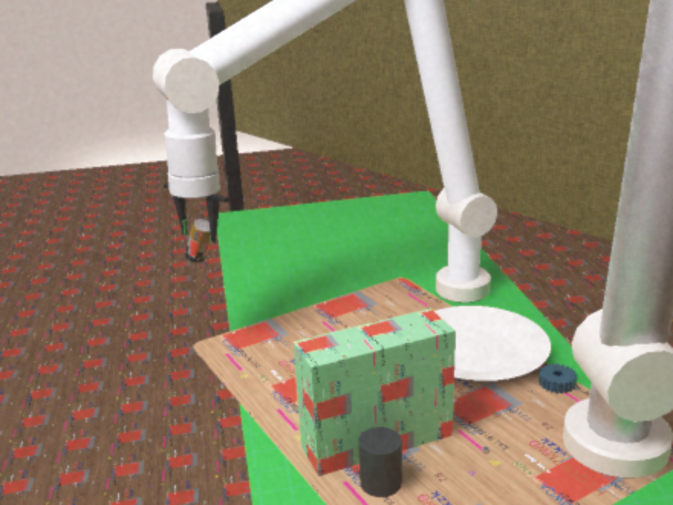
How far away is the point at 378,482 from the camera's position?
886mm

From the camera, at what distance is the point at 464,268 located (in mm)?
1330

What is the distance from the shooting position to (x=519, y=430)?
1.003 meters

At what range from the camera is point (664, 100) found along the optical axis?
0.752 metres

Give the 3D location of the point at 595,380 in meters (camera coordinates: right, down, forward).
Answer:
(0.314, 0.155, 0.896)

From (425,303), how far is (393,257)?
0.681 feet

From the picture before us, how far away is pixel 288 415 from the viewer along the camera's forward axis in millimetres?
1054

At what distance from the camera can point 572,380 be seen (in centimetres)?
107.7

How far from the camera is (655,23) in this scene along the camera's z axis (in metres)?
0.742

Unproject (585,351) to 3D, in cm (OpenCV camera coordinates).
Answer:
(30.9, 12.3, 92.3)

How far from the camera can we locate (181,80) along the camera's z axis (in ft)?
3.285

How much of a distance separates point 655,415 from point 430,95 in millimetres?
587

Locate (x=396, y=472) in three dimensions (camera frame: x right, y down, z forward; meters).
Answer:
(0.073, 0.266, 0.889)

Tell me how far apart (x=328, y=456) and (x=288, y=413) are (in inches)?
5.72

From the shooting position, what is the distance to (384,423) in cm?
94.2
